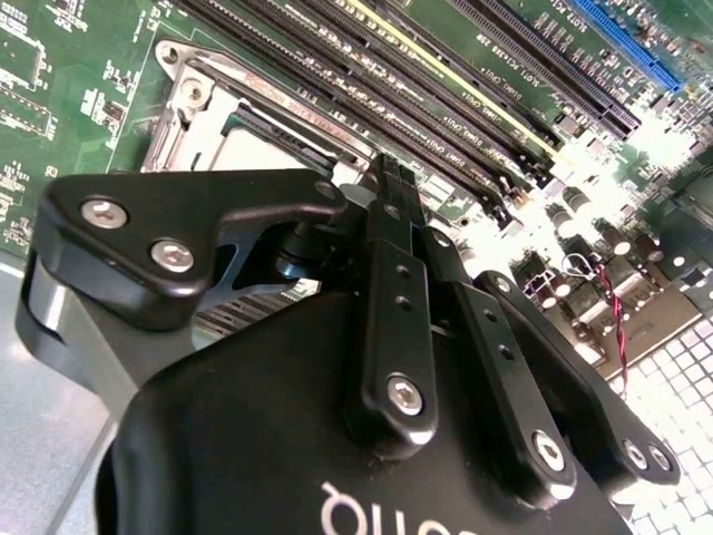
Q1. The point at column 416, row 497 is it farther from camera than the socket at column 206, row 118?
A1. no

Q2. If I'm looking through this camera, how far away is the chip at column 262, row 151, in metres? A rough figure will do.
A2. 0.16 m

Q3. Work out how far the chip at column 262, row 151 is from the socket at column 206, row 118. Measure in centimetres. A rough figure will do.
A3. 2 cm

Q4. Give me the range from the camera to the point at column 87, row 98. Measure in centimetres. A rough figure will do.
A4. 16 cm

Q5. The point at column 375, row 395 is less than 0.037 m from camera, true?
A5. no

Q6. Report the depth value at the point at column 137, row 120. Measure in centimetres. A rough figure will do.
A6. 16 cm

